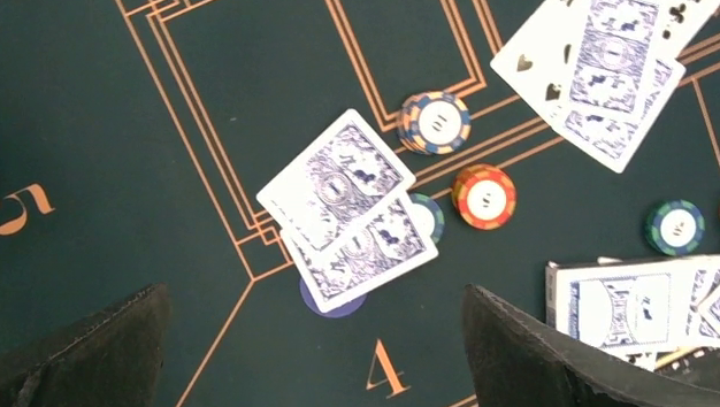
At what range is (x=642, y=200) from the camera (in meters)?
0.367

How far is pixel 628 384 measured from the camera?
0.076 meters

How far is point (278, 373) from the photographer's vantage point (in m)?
0.345

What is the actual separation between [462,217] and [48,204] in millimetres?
274

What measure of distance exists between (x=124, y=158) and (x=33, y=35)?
0.093 meters

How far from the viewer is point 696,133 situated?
36.7 centimetres

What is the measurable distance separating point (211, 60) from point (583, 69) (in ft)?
0.833

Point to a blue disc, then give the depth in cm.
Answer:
(337, 312), 34.2 cm

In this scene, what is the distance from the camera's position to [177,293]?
0.331 m

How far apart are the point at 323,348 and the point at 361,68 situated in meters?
0.196

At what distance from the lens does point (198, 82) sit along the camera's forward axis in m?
0.318

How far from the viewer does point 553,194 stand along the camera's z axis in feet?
1.175

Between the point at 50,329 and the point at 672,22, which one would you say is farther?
the point at 672,22

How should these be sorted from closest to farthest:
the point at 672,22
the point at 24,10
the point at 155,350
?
the point at 155,350, the point at 24,10, the point at 672,22

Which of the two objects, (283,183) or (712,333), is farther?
(712,333)

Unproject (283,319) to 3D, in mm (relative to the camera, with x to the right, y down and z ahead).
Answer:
(-54, 81, 342)

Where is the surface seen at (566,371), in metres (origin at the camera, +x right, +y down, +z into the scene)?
(0.035, 0.028, 0.083)

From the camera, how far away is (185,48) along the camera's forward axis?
31.5 centimetres

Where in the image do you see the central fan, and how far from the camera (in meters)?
(605, 59), 0.351 meters
